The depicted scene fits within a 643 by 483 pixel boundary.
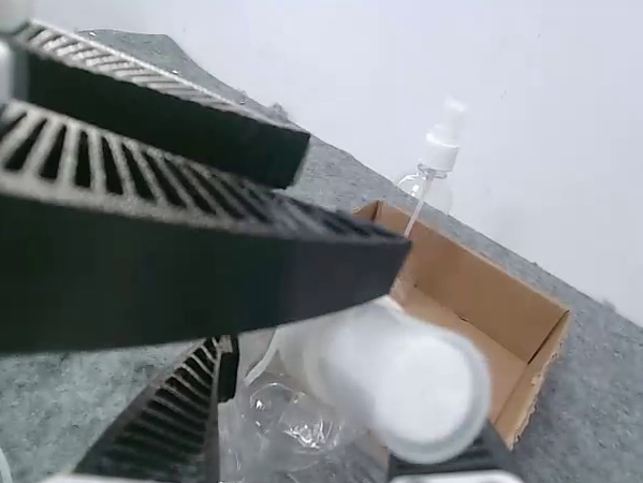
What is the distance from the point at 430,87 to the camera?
1.692 ft

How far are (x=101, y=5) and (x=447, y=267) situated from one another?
77.2 cm

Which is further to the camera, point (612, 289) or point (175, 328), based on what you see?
point (612, 289)

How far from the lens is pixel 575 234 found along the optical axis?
0.452 metres

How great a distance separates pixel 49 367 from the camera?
24.2 cm

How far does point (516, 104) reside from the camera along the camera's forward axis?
1.513 feet

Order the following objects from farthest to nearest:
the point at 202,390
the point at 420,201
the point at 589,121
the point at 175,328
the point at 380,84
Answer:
the point at 380,84 > the point at 589,121 > the point at 420,201 > the point at 202,390 > the point at 175,328

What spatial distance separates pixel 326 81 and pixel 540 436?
46.2 cm

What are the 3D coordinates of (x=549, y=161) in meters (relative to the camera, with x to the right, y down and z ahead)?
(0.214, -0.075, 0.454)

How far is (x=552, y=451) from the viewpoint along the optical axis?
27.2 cm

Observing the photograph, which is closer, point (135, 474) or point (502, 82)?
point (135, 474)

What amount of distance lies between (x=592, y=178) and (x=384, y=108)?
23.1 centimetres

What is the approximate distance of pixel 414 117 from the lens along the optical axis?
535mm

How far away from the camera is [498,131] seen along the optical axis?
1.574 feet

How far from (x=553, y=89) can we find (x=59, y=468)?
1.505 feet

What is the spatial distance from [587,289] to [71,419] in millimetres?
429

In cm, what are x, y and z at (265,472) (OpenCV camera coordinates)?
(-2.5, 10.5, 22.2)

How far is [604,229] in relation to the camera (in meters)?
0.437

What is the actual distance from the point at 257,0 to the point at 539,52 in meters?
0.372

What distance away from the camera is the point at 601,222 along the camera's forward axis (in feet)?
1.433

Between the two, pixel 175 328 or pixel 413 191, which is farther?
pixel 413 191

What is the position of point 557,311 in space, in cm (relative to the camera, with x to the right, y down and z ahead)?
(15.8, 4.7, 32.3)

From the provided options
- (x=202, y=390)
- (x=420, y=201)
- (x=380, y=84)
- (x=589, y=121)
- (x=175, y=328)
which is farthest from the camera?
(x=380, y=84)
